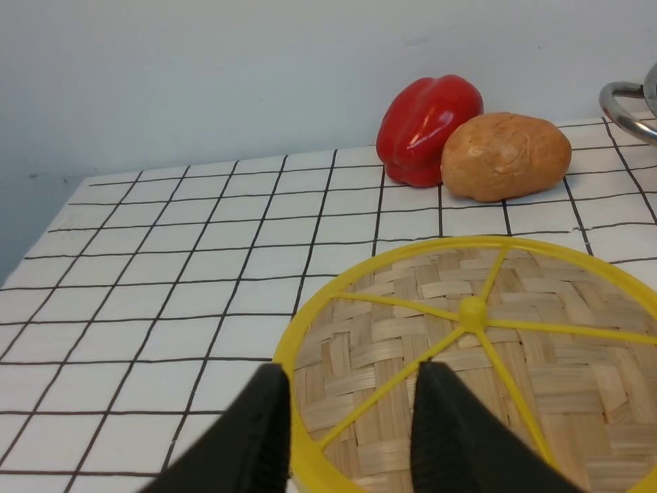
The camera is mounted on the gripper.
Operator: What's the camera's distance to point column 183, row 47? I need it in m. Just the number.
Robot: 0.544
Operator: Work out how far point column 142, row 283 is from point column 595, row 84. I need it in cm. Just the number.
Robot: 41.0
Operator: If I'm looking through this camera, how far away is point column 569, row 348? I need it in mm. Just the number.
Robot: 293
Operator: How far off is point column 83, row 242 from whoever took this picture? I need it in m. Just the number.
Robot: 0.508
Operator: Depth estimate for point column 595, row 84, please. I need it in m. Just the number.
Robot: 0.535
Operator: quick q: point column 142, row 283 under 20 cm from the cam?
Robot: No.
